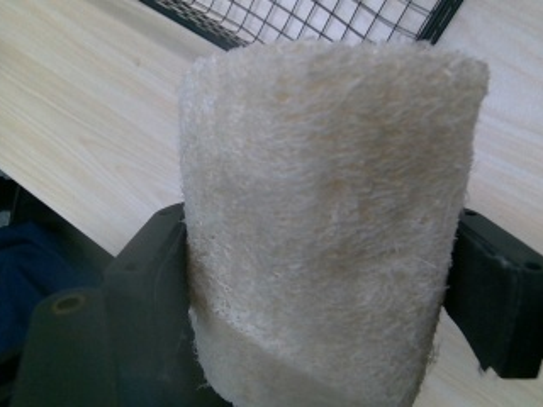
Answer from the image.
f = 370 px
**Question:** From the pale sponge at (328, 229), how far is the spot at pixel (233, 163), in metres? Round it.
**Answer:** Around 0.02 m, point to point.

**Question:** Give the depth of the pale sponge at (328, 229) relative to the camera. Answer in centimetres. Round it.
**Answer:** Around 6 cm.

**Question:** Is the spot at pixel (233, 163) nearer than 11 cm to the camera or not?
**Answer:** yes

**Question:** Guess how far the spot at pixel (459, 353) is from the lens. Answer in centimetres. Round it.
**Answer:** Roughly 23 cm.

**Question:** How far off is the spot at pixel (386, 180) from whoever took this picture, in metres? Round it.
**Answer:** Maybe 0.06 m.

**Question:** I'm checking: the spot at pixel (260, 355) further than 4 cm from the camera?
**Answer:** yes

